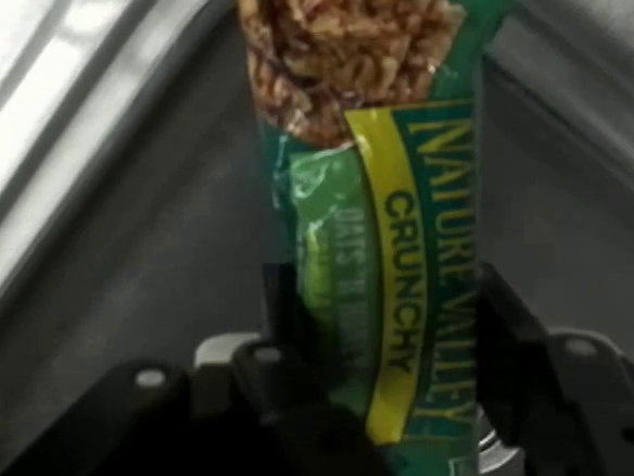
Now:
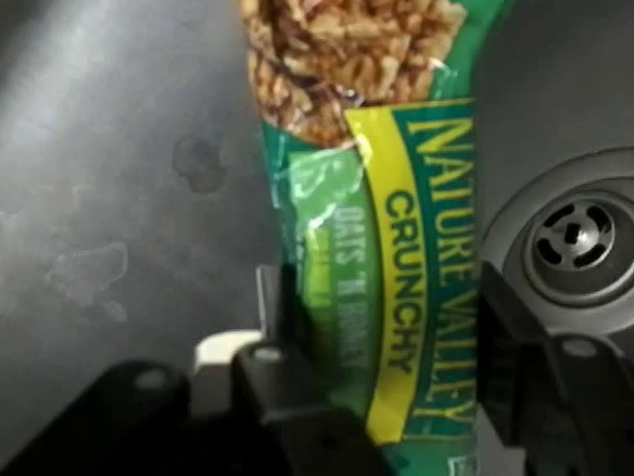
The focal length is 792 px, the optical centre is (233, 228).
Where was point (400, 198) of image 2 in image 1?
moved
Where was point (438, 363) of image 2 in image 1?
moved
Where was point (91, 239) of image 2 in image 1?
hidden
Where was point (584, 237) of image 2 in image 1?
hidden
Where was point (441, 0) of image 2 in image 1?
moved
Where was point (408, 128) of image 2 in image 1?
moved
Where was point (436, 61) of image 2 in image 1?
moved
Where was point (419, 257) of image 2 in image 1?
moved
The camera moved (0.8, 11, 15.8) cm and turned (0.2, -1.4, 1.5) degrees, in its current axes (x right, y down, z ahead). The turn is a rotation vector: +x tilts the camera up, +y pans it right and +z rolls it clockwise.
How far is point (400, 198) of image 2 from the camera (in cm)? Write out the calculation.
Match in image 1: it moved, so can't triangulate
Depth ≈ 13.8 cm
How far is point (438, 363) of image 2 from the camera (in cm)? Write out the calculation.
Match in image 1: it moved, so can't triangulate
Depth ≈ 14.8 cm
